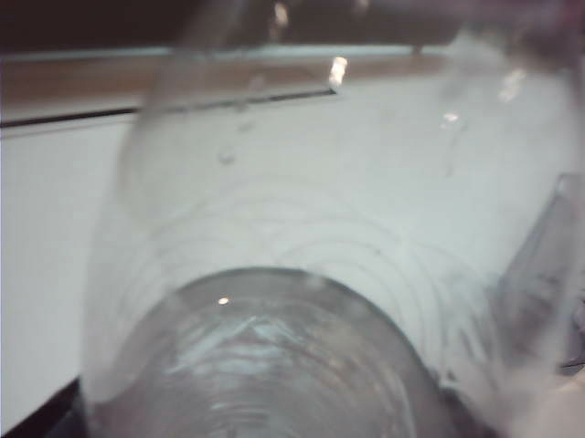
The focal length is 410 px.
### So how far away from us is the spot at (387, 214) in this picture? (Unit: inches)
14.4 in, roughly.

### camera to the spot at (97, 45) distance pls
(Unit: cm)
It's roughly 46.5 cm from the lens.

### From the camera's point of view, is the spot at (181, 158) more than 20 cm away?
Yep.

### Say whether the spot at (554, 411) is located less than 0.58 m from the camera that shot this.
Yep.

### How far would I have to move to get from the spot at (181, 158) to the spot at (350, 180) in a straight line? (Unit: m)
Around 0.157 m.

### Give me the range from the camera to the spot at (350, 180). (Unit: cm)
Around 39.6 cm.

